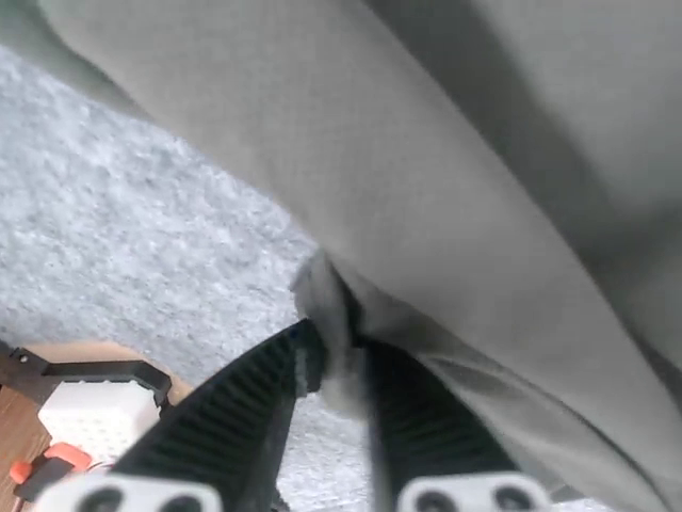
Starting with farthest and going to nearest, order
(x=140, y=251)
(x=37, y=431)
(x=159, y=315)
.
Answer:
(x=37, y=431)
(x=159, y=315)
(x=140, y=251)

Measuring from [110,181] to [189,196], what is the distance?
0.071 feet

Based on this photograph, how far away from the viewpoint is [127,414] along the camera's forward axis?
186 mm

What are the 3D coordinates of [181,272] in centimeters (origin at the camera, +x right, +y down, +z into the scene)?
(-5.0, 0.5, 14.0)

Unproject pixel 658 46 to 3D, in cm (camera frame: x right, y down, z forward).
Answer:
(4.7, -3.2, 7.3)

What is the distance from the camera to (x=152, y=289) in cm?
15.0

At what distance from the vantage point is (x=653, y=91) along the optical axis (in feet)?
0.256

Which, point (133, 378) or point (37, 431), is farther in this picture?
point (37, 431)

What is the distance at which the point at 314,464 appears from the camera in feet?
0.659

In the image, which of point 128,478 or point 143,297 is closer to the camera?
point 128,478

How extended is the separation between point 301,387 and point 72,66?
0.280 feet

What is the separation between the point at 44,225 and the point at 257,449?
0.101 metres

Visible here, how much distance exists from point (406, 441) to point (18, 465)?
0.234 metres

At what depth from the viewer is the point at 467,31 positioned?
0.079 m

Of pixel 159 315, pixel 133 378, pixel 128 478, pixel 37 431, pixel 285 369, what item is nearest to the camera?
pixel 128 478

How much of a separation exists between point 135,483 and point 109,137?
3.04 inches

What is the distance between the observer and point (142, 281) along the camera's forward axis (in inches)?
5.82

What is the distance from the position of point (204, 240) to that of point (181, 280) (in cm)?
2.1

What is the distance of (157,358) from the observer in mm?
179

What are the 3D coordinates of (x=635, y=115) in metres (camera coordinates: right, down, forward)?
(0.048, -0.024, 0.082)

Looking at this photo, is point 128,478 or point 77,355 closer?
point 128,478

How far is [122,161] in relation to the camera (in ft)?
0.381

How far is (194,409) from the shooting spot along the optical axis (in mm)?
94
